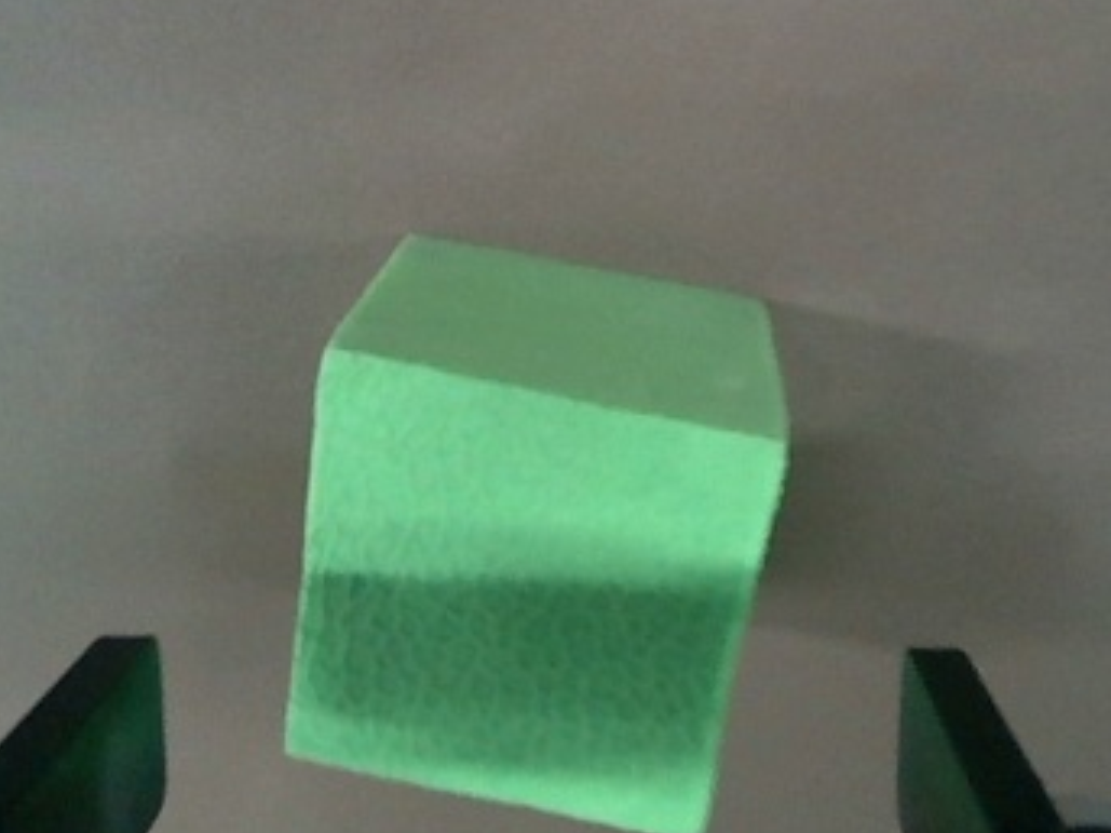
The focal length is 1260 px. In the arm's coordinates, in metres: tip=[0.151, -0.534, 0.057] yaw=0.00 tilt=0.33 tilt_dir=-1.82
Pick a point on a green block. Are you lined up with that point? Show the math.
Green block: pixel (539, 539)
Where the gripper would land: (533, 709)
Error right in the image ≈ 0.001 m
Error up in the image ≈ 0.027 m
Image right, in the arm's axes = (cos(yaw), sin(yaw)) = (cos(0.00), sin(0.00)) = (1.000, 0.000)
Image up, in the arm's axes = (-sin(yaw), cos(yaw)) = (0.000, 1.000)
Move = error right × image right + error up × image up = 0.001 × (1.000, 0.000) + 0.027 × (0.000, 1.000) = (0.001, 0.027) m
Goal = tip + move = (0.151, -0.534) + (0.001, 0.027) = (0.152, -0.507) m
Distance to move = √(0.001² + 0.027²) = 0.027 m
Lined up (within 0.02 m)? 0.027 ≥ 0.02, so no
